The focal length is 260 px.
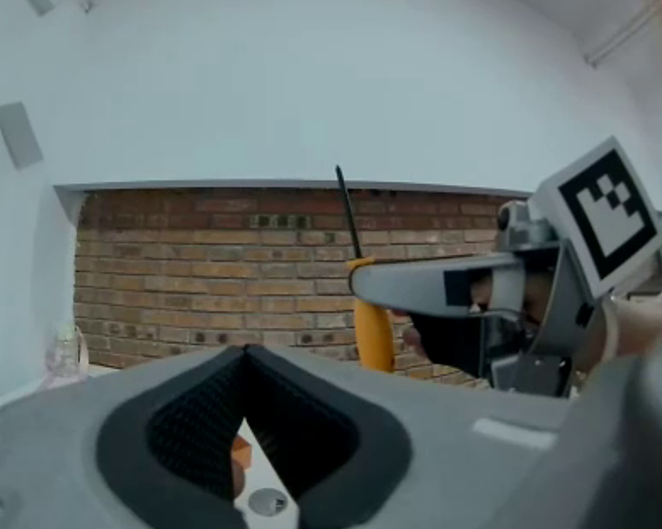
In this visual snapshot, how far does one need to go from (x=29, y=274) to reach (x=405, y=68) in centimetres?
158.4

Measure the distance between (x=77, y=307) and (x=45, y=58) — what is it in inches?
37.19

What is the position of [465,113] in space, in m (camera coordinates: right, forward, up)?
(0.604, 0.982, 0.599)

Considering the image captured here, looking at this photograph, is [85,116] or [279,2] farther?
[279,2]

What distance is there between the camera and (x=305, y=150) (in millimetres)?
770

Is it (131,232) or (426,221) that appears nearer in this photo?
(131,232)

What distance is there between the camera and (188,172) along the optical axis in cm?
65.8

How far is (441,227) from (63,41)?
1.701 m

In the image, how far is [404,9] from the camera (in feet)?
3.088

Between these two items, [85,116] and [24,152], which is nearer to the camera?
[24,152]

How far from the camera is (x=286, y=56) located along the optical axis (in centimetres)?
75.5

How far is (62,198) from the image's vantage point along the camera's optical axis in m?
0.560

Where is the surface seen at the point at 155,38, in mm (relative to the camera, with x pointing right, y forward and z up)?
(-616, 596, 880)

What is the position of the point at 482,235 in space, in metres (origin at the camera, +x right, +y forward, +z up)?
(0.697, 1.175, 0.112)

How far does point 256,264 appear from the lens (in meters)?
0.868

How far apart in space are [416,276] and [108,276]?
0.997 meters

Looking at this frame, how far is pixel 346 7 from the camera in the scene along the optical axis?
844 mm

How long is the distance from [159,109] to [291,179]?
51.9 cm

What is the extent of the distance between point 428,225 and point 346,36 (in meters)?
0.839

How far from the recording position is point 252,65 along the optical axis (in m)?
0.716

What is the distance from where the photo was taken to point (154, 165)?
623 millimetres
